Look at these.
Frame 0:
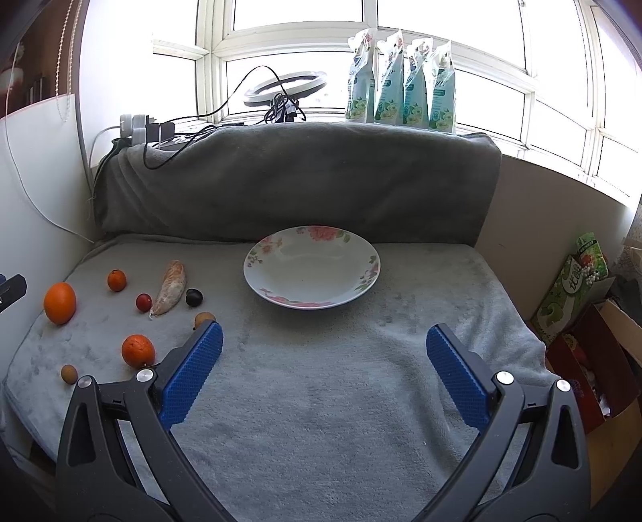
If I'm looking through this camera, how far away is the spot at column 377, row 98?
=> It's about 453 millimetres away.
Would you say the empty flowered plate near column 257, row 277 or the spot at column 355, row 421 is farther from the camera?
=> It's the empty flowered plate near column 257, row 277.
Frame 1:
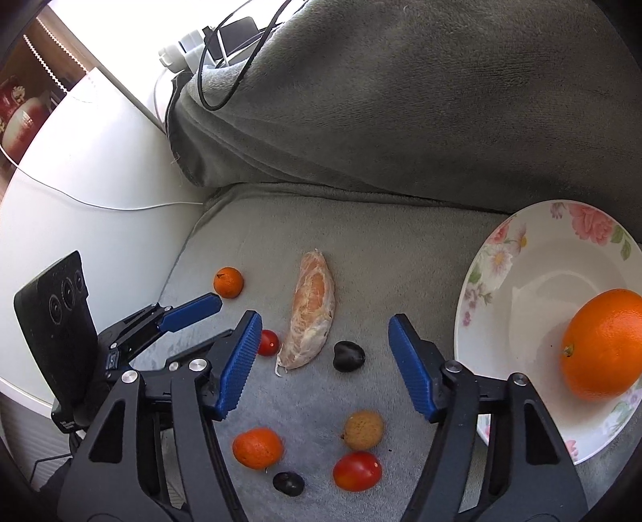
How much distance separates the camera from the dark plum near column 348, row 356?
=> 166 millimetres, roughly.
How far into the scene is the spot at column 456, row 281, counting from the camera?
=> I'd say 166 millimetres.
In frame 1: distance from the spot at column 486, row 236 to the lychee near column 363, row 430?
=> Just about 170 millimetres.
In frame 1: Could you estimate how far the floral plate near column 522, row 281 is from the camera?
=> Around 128 millimetres.
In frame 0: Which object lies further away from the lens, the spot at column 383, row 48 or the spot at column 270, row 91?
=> The farther one is the spot at column 270, row 91.
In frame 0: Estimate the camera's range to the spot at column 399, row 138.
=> Depth: 319 millimetres.
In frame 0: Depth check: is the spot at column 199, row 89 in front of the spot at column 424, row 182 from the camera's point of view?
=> Nope.
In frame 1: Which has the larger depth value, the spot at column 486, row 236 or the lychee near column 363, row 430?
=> Farther: the spot at column 486, row 236
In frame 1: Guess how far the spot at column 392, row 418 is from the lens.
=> 140 millimetres.
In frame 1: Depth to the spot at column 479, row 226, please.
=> Roughly 175 millimetres from the viewpoint.
